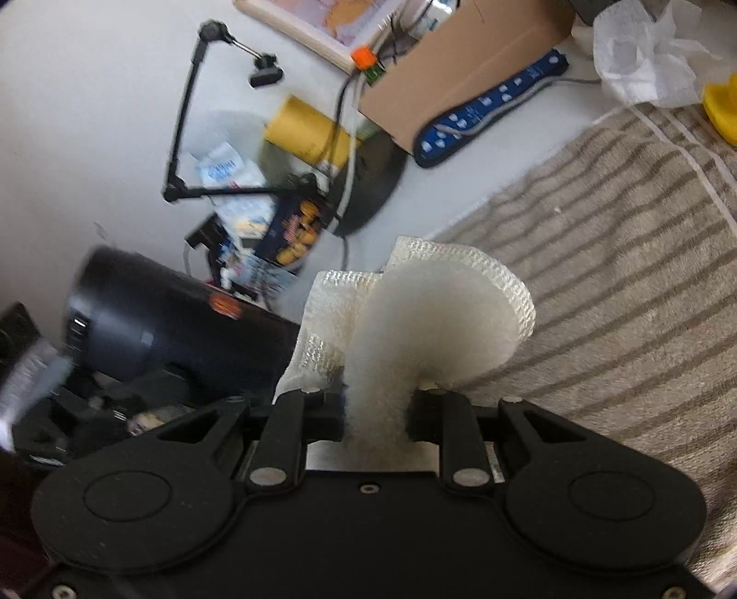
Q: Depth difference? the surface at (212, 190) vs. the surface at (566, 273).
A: 0.251 m
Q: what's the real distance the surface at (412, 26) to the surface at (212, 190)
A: 0.331 m
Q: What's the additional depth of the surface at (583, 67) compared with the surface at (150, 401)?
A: 0.083 m
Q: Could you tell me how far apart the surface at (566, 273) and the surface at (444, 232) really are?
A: 0.124 m
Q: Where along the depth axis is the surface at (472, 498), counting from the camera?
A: 0.051 m
